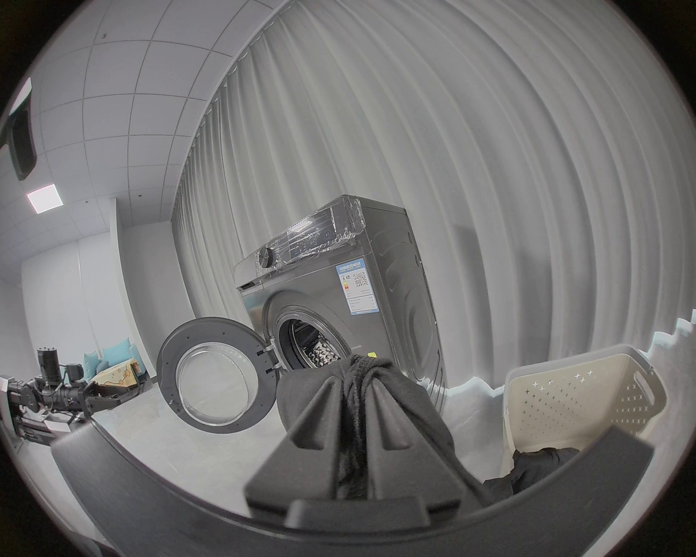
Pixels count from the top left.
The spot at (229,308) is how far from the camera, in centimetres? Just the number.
182.1
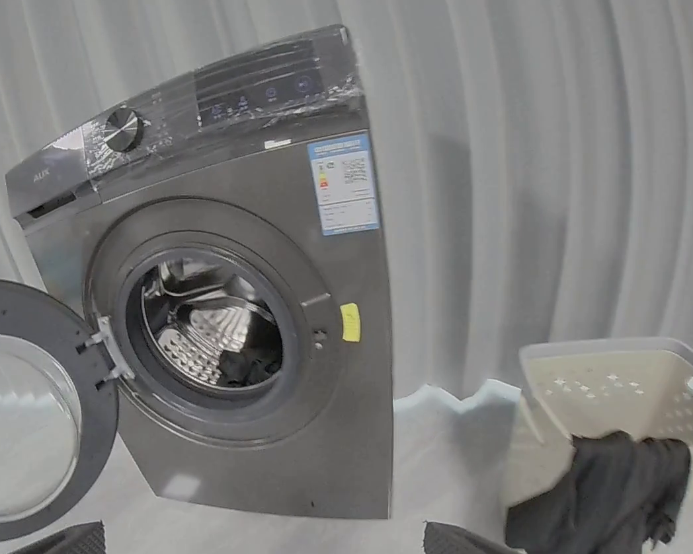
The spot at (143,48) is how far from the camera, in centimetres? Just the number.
77.5
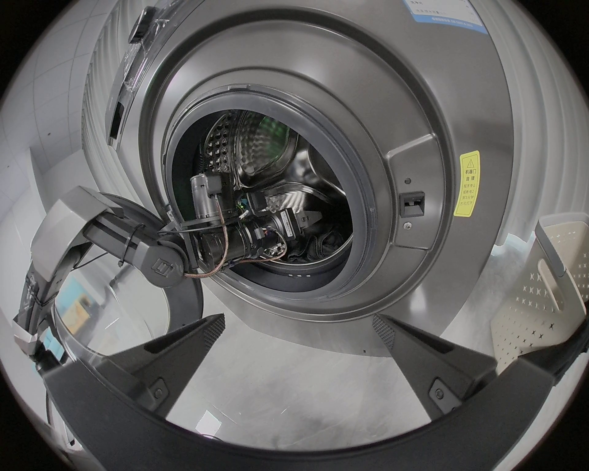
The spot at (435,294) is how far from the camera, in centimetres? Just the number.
15.4
